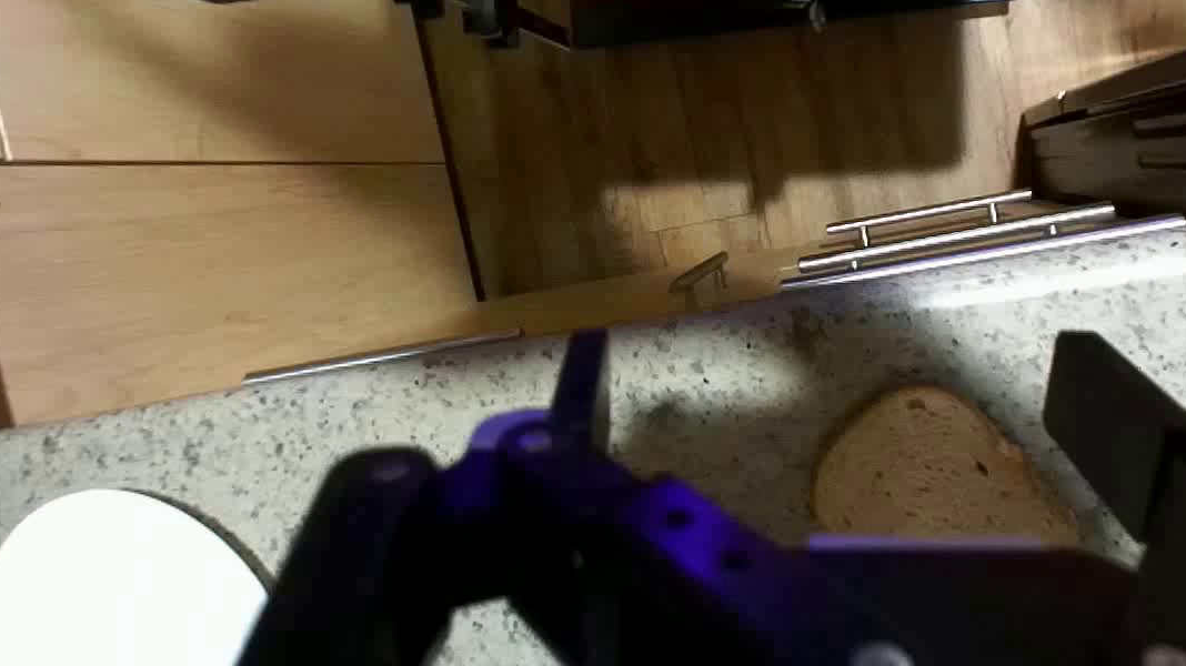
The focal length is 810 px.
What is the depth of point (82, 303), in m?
0.652
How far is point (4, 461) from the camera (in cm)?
49.3
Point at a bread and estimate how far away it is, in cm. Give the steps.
Position in the image: (935, 465)
Endpoints: (817, 457), (1037, 467)
Apparent size = √((1037 - 817)² + (467 - 457)²) = 220 px
Actual size ≈ 8.9 cm
Distance = focal length × actual size / apparent size = 810 × 8.9 / 220 = 32.8 cm
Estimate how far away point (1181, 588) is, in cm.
7.9
